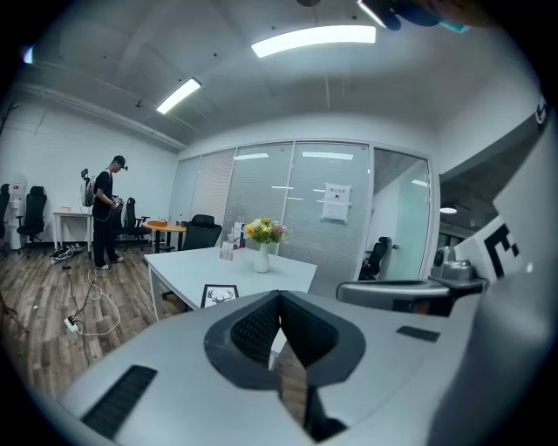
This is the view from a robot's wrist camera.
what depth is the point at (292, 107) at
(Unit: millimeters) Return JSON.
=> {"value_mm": 1961}
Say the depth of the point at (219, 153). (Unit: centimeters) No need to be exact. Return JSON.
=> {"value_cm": 249}
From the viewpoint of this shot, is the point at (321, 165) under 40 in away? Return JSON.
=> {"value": false}
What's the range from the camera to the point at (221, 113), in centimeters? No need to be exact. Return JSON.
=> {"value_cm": 262}
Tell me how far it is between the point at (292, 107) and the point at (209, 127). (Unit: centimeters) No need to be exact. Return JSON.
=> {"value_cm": 221}
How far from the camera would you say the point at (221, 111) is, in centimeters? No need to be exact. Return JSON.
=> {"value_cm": 258}
